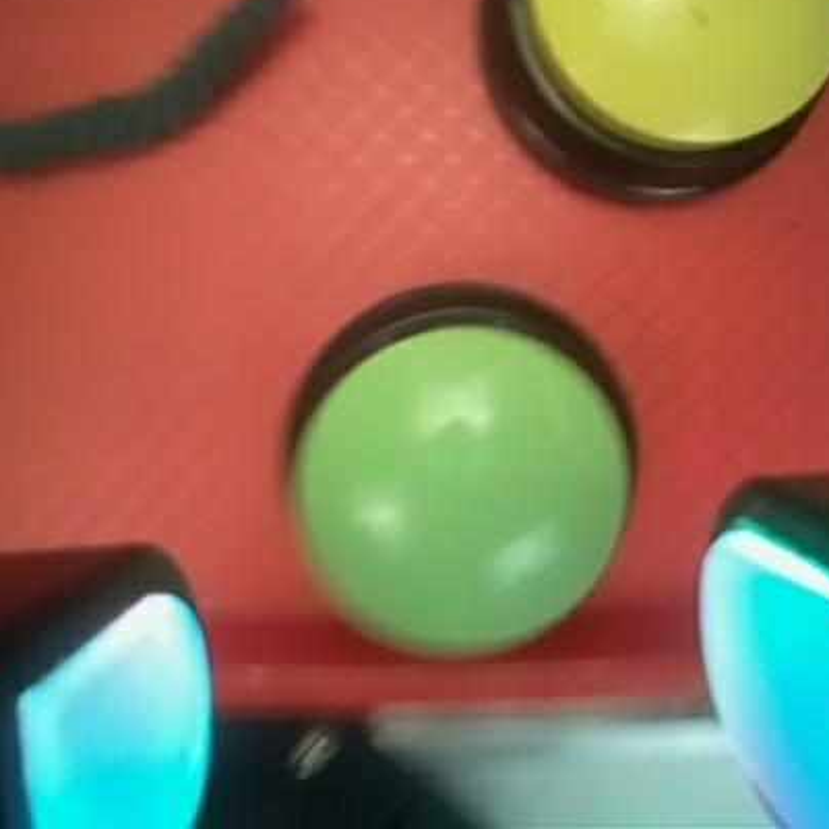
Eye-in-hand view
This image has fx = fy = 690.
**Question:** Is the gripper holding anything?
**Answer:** No, its fingers are apart.

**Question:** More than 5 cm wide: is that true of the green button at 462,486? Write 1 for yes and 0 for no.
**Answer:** 1

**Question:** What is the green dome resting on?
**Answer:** The green dome is on a red textured surface.

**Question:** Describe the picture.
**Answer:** A green dome-shaped button and a yellow one, both with black bases, sit on a red textured surface near a dark cord, with two glowing cyan gripper fingertips at the bottom corners.

